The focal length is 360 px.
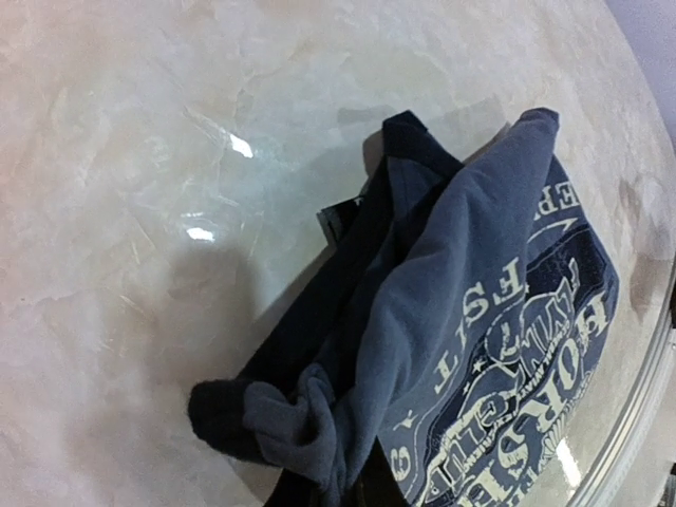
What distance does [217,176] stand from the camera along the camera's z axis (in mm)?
147

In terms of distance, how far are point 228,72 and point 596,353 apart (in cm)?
30.3

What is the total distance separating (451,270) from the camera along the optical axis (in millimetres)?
128

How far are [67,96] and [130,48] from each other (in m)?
0.04

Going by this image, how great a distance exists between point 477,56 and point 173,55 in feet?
0.64

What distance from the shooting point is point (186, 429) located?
5.33 inches

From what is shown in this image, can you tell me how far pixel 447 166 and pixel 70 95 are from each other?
0.602ft

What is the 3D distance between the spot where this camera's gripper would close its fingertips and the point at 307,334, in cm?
5.5

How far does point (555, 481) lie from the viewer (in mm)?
236

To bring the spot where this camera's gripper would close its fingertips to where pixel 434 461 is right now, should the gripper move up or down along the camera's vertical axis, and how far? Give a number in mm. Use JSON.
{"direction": "down", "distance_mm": 51}

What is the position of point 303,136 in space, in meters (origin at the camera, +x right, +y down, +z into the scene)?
(-0.015, -0.052, 0.163)

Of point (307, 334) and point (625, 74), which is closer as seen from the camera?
point (307, 334)

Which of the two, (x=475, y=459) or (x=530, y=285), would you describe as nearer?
(x=475, y=459)

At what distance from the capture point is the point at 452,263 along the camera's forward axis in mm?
130

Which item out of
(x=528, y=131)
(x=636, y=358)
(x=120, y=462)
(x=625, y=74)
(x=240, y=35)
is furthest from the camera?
(x=625, y=74)

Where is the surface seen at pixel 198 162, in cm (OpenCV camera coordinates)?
(-5.9, -3.7, 14.4)

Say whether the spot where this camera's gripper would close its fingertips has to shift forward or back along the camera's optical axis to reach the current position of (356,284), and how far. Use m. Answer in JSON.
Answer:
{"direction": "forward", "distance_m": 0.062}

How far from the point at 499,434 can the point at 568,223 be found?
13.5cm

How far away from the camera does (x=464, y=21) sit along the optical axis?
0.21 m

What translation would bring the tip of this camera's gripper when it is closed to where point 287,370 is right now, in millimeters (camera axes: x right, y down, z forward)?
(-19, -4, 43)

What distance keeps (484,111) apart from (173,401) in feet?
0.79

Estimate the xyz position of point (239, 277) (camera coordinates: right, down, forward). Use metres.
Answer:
(-0.041, 0.012, 0.149)

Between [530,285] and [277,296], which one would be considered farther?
[530,285]

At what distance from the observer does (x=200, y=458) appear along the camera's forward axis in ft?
0.45

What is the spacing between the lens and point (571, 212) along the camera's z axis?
19.7cm

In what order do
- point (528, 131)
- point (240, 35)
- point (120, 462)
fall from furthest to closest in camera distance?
point (528, 131) > point (240, 35) > point (120, 462)

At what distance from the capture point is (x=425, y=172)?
169mm
